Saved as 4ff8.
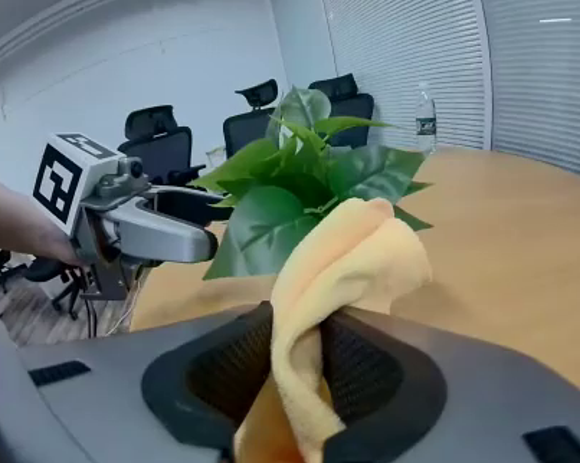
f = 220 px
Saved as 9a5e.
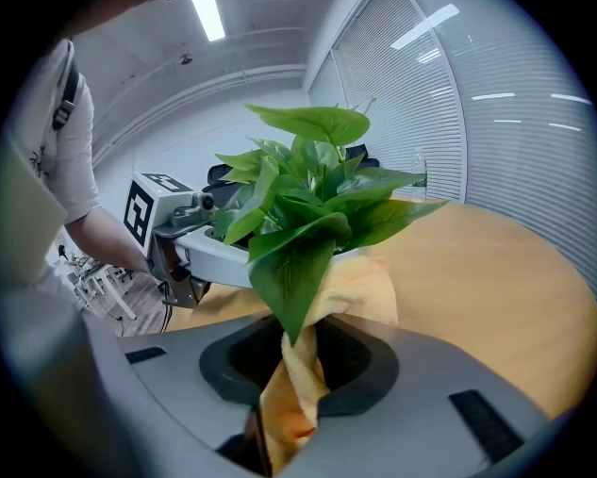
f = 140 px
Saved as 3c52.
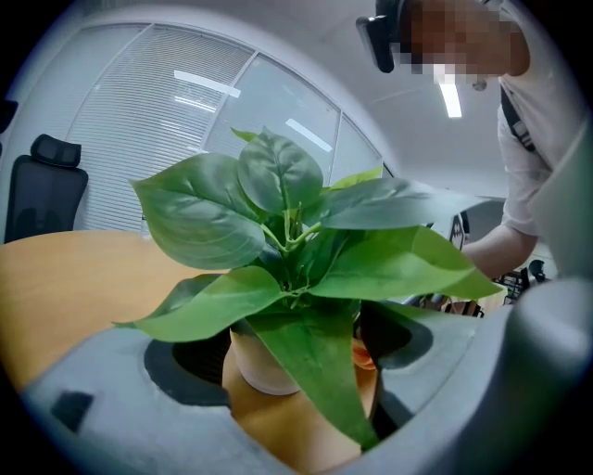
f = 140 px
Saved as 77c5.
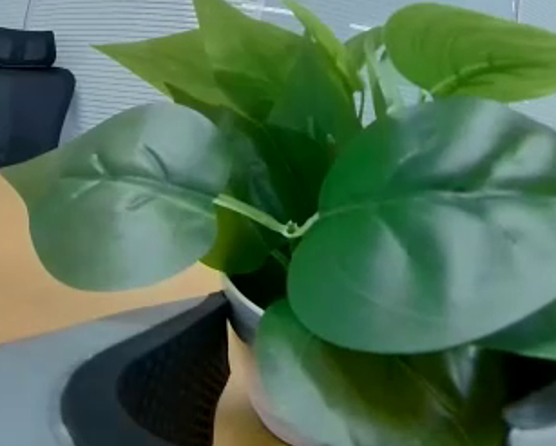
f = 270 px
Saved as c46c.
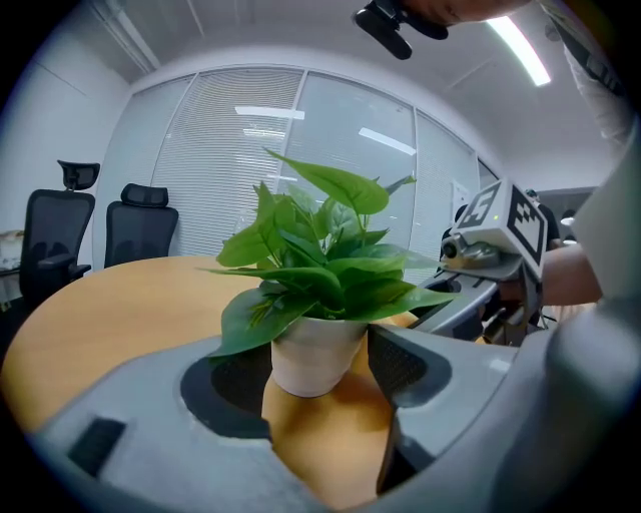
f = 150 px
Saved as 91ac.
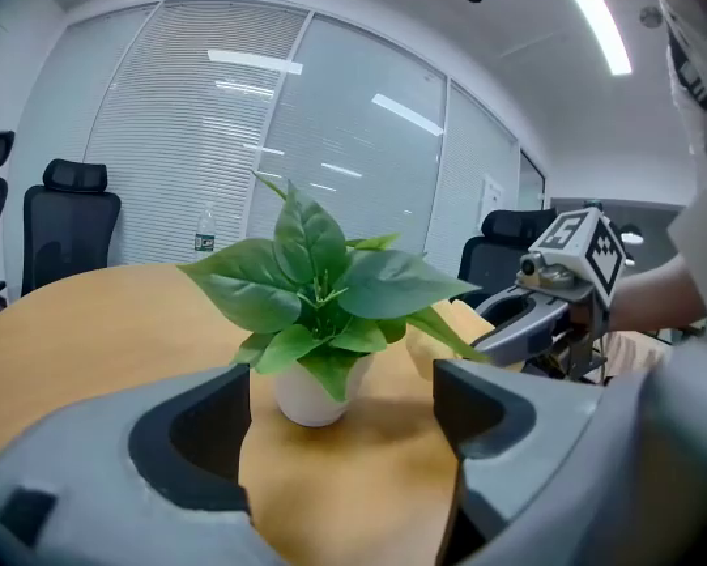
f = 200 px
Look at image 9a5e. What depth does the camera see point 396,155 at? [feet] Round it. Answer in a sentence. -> The distance between the lens and point 396,155 is 3 feet.
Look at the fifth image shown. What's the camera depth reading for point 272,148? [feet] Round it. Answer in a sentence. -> As far as I can tell, point 272,148 is 3 feet from the camera.
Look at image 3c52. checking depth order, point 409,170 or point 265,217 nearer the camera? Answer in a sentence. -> Depth-wise, of point 409,170 and point 265,217, the nearer is point 265,217.
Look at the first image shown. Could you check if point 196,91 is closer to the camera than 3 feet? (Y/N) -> N.
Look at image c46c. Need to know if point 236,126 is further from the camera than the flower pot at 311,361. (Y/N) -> Y.
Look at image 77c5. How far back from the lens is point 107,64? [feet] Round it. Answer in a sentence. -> The distance between the lens and point 107,64 is 3 feet.
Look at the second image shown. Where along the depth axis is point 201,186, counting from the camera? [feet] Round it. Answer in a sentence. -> From the lens, point 201,186 is about 8 feet away.
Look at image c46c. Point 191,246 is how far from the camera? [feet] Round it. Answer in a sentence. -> Relative to the camera, point 191,246 sits at a depth of 3 feet.
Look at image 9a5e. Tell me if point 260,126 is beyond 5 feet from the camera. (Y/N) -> Y.
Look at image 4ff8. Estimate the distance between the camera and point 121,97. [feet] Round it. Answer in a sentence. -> Looking through the camera, point 121,97 is about 6 feet away.
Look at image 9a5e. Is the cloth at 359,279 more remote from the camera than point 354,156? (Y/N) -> N.
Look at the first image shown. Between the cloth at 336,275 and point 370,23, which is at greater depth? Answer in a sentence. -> Between the cloth at 336,275 and point 370,23, the more distant from the lens is point 370,23.
